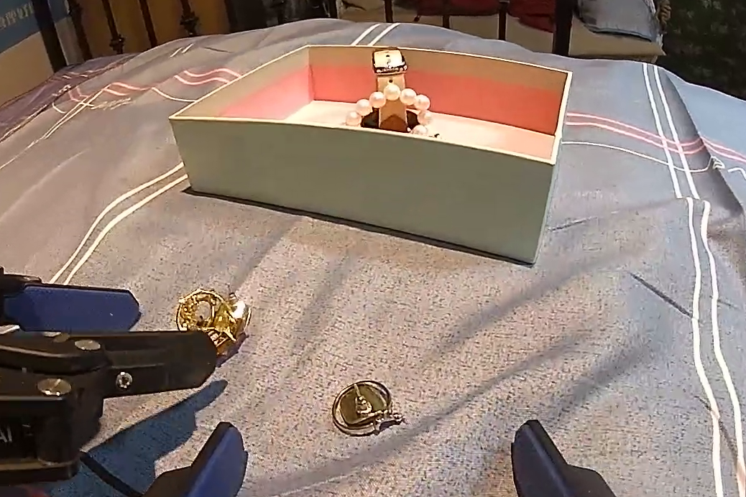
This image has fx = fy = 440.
<question>How far should the jaws open to grab the small round gold pendant? Answer in millimetres. Format: JSON</question>
<answer>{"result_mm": 20}</answer>
